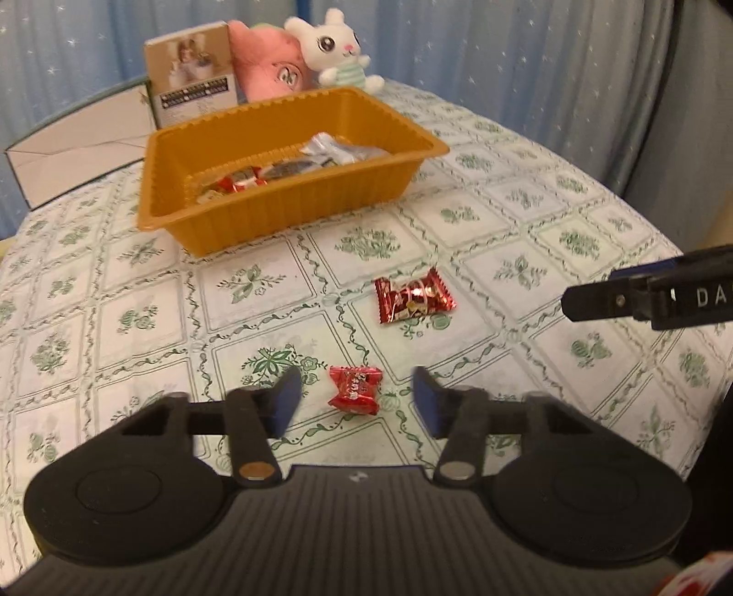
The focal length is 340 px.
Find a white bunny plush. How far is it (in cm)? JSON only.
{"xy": [341, 47], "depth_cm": 45.4}
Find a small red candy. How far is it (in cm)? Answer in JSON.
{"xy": [353, 390], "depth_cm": 18.0}
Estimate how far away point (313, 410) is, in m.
0.19
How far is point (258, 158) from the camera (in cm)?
38.6
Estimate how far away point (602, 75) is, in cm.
72.1
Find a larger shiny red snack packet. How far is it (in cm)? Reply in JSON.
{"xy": [413, 295], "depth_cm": 22.8}
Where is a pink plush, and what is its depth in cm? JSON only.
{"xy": [268, 62], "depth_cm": 45.2}
